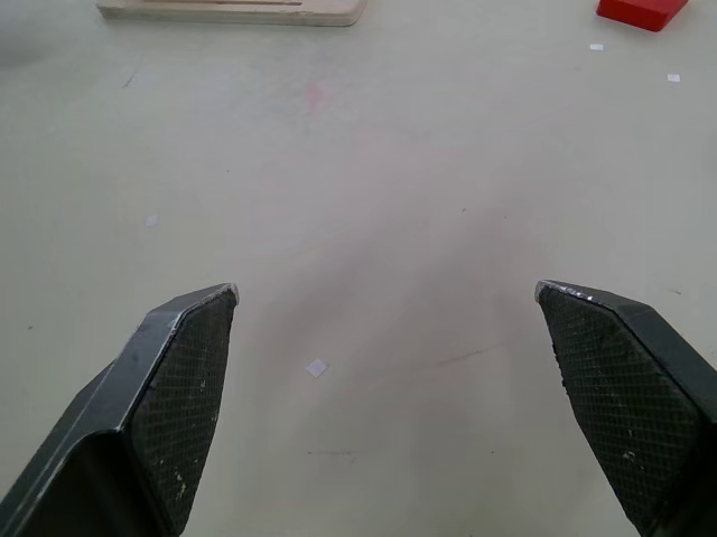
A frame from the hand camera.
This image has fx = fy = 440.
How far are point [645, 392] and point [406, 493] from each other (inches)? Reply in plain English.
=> They're about 2.5 inches apart.
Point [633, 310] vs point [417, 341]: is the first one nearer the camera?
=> yes
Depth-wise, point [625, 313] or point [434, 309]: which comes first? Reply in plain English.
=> Closer: point [625, 313]
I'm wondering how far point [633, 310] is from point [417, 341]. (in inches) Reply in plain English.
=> Somewhere around 2.7 inches.
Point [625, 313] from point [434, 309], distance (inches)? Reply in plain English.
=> I get 2.7 inches.
